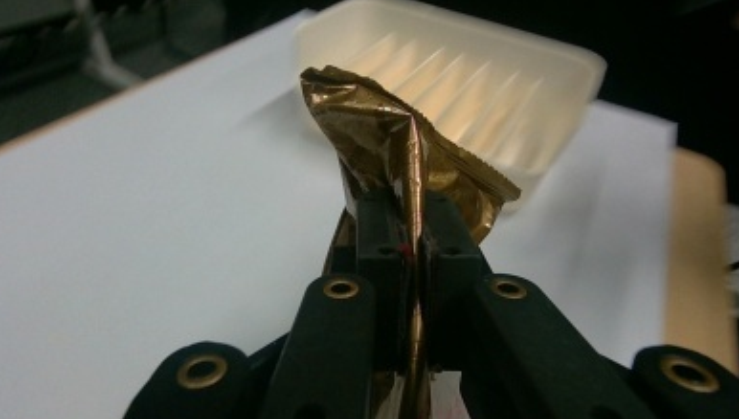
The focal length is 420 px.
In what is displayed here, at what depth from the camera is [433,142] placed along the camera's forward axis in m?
0.11

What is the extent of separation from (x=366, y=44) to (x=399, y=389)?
15.48 inches

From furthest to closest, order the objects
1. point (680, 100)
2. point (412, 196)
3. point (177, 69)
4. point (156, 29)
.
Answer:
point (156, 29) > point (680, 100) > point (177, 69) > point (412, 196)

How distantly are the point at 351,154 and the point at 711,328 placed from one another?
12.77 inches

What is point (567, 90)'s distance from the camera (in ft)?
1.19

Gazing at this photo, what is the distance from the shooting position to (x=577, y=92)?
1.146 ft

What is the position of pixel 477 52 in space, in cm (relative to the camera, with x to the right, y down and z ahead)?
(10.1, -14.7, 39.0)

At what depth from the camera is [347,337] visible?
0.06 m

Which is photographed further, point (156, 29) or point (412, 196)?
point (156, 29)

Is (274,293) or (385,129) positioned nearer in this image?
(385,129)

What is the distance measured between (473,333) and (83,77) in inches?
78.47

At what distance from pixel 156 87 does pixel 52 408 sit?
324mm

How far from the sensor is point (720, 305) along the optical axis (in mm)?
311

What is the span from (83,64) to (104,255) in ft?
5.86

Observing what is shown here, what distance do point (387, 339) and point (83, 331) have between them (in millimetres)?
232

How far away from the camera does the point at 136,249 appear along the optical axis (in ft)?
0.91

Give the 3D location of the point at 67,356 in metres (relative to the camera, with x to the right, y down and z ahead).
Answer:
(-0.165, 0.081, 0.222)

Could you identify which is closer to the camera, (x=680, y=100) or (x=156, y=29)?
(x=680, y=100)

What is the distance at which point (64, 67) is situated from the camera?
5.407 feet

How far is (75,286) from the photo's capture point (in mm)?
254

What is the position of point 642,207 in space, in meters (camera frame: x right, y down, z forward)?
(0.236, -0.002, 0.361)

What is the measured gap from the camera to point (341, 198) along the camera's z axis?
1.091 feet

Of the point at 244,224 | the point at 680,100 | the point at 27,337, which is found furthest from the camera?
the point at 680,100
